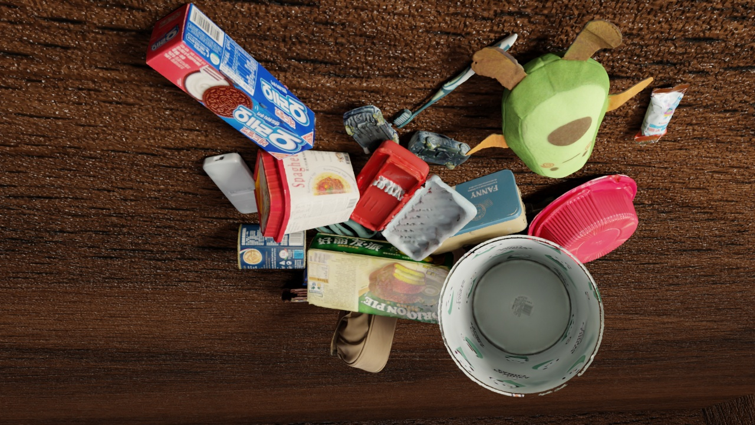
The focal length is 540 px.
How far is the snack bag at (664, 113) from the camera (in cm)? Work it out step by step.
Edge pixels: (688, 84), (635, 141)
Physical span: about 10.2 cm
Span in pixels = sqrt((688 - 635)^2 + (141 - 84)^2) = 78 px
Depth = focal length * physical span / span in pixels = 540 * 10.2 / 78 = 70.6 cm
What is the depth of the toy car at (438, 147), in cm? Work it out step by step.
Edge pixels: (410, 139), (468, 159)
Physical span: about 8.3 cm
Span in pixels = sqrt((468 - 410)^2 + (159 - 139)^2) = 61 px
Depth = focal length * physical span / span in pixels = 540 * 8.3 / 61 = 73.5 cm
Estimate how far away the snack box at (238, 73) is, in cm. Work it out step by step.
Edge pixels: (159, 19), (307, 149)
Physical span: about 22.0 cm
Span in pixels = sqrt((307 - 159)^2 + (149 - 19)^2) = 197 px
Depth = focal length * physical span / span in pixels = 540 * 22.0 / 197 = 60.3 cm
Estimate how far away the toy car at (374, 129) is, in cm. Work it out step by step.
Edge pixels: (347, 133), (385, 119)
Physical span: about 5.2 cm
Span in pixels = sqrt((385 - 347)^2 + (133 - 119)^2) = 40 px
Depth = focal length * physical span / span in pixels = 540 * 5.2 / 40 = 70.2 cm
